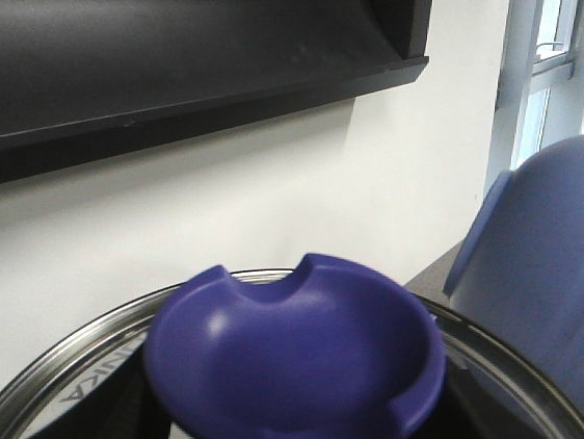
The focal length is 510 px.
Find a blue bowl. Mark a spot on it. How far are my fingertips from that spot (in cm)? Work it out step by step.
Where the fingertips would meet: at (290, 374), depth ~ 11.6 cm
Blue bowl: at (302, 373), depth ~ 11.2 cm
Ahead = object depth - fingertip depth = 11.2 - 11.6 = -0.4 cm
Right of the fingertips ~ 0.3 cm
Down from the fingertips ~ -0.2 cm
Distance = sqrt(ahead**2 + right**2 + down**2) = sqrt((-0.4)**2 + 0.3**2 + (-0.2)**2) = 0.5 cm
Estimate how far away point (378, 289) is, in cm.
12.3
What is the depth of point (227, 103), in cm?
31.4
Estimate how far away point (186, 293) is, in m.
0.120
